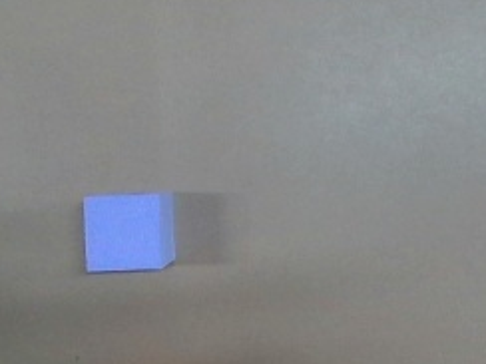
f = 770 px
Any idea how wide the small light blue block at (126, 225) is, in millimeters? Approx. 67 millimeters
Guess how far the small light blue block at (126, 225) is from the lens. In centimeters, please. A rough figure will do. Approx. 61 centimeters
